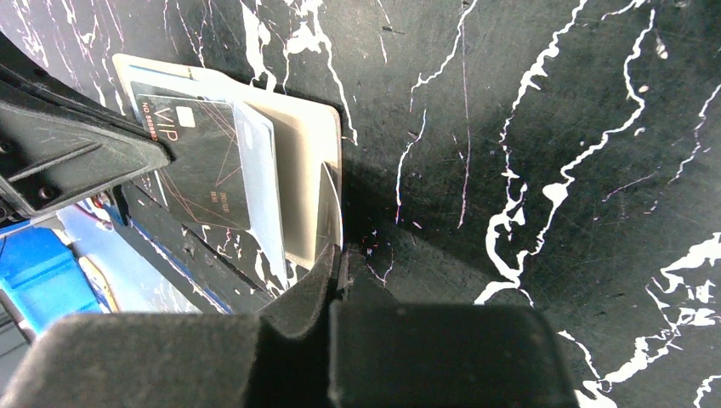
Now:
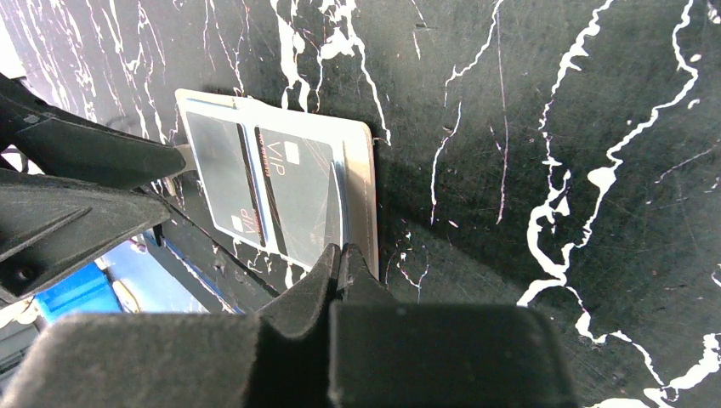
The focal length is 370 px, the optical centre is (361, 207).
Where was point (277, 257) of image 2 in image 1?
[247, 244]
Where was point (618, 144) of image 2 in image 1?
[571, 163]
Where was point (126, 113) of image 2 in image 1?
[83, 88]
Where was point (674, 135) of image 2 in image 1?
[621, 159]
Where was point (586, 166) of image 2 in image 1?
[541, 180]
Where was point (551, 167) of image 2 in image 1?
[509, 178]
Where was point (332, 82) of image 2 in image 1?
[298, 77]
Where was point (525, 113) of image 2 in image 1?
[487, 126]
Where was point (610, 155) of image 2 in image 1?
[564, 172]
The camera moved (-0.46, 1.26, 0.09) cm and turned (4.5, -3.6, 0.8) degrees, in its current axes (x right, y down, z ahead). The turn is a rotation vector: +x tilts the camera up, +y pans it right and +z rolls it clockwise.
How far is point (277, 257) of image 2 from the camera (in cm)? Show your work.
In image 1: (247, 244)
Lens distortion: small
With the camera's turn undone = (247, 244) rotated by (-4.5, 3.6, -0.8) degrees = (272, 274)
Parallax in y = 274 − 257 = 17 px
Pixels from centre = 274 − 207 = 67 px
Depth = (focal length × move down − pixels from centre × move ahead) / parallax = (370 × 1.26 − 67 × 0.09) / 17 = (466.2 − 6.03) / 17 = 460.17 / 17 = 27.1 cm
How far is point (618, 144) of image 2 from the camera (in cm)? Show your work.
In image 1: (571, 163)
Lens distortion: small
With the camera's turn undone = (571, 163) rotated by (-4.5, 3.6, -0.8) degrees = (601, 188)
Parallax in y = 188 − 144 = 44 px
Pixels from centre = 188 − 207 = -19 px
Depth = (focal length × move down − pixels from centre × move ahead) / parallax = (370 × 1.26 − (-19) × 0.09) / 44 = (466.2 − (-1.71)) / 44 = 467.91 / 44 = 10.6 cm
